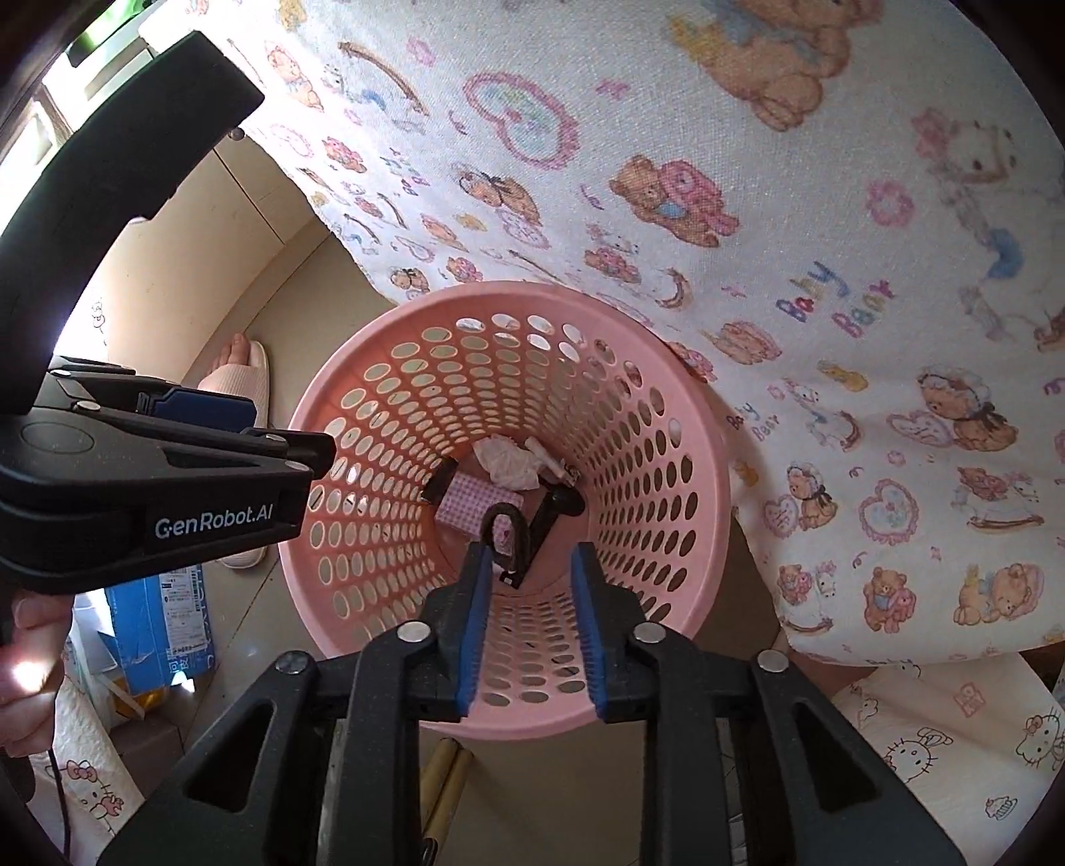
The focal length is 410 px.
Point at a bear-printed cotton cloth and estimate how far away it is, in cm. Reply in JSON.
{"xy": [823, 196], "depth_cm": 5.0}
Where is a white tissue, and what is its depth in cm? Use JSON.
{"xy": [508, 464], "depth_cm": 40.3}
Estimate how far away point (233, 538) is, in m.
0.070
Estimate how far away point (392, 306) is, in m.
0.444
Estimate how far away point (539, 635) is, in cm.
28.8
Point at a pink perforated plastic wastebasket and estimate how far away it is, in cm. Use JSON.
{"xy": [452, 368], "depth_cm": 27.7}
